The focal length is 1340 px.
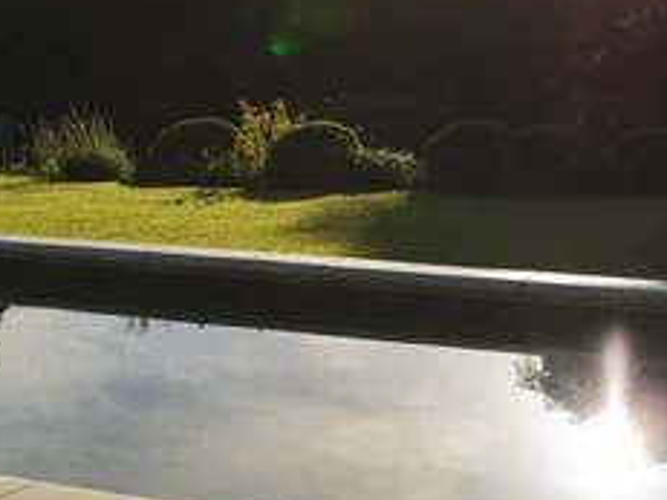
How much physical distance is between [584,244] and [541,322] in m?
1.94

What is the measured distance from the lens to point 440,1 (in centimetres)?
1818

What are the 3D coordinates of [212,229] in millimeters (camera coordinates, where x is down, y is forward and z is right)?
(-128, 8531, -773)

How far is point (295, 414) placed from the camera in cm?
508

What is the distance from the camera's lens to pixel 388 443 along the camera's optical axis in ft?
15.6

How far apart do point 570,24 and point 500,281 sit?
13.1 meters

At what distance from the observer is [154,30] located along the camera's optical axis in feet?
62.1

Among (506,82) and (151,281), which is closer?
(151,281)

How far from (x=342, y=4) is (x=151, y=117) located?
309 centimetres

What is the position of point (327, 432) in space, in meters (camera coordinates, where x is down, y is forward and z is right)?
(0.65, 4.86, -0.03)

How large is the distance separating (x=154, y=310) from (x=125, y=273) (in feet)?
0.98

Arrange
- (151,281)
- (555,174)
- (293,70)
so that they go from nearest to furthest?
1. (151,281)
2. (555,174)
3. (293,70)

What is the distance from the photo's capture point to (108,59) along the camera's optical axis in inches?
752

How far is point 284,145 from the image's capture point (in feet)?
39.3

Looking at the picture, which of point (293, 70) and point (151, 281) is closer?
point (151, 281)

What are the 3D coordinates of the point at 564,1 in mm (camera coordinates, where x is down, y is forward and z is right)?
(-3386, 18586, 3117)

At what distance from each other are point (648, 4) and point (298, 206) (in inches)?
445

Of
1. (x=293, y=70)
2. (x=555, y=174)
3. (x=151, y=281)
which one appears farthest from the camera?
(x=293, y=70)

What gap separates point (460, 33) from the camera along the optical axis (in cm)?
1821

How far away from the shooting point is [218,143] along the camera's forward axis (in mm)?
12859

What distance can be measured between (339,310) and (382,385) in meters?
0.97

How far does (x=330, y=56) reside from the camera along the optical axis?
18408 millimetres
